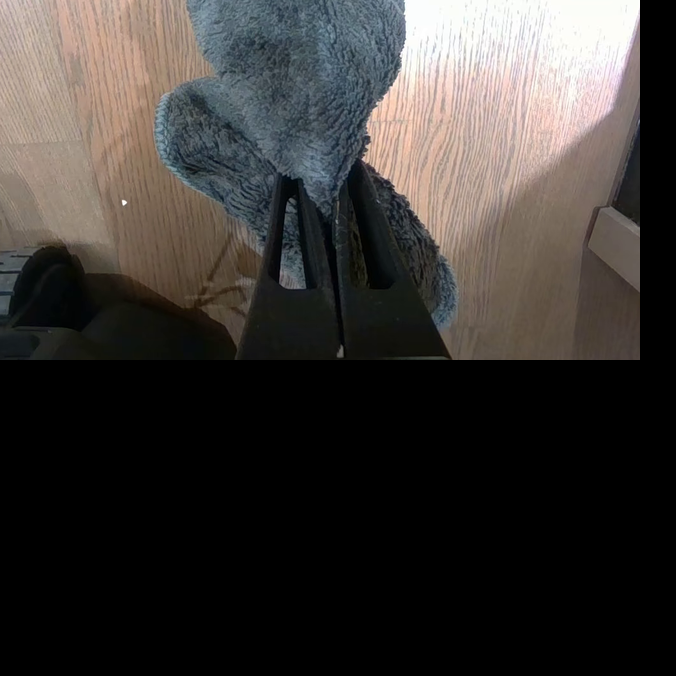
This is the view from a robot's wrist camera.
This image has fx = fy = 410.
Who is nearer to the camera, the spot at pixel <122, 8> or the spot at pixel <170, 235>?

the spot at pixel <122, 8>

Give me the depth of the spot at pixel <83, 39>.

roughly 40.6 cm

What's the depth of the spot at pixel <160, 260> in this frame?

roughly 52.4 cm

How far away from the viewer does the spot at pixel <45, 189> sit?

roughly 47.3 cm

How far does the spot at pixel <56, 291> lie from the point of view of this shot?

roughly 45.9 cm

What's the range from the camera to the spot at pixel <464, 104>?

roughly 46.9 cm

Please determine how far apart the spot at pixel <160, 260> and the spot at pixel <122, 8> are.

roughly 30.6 cm

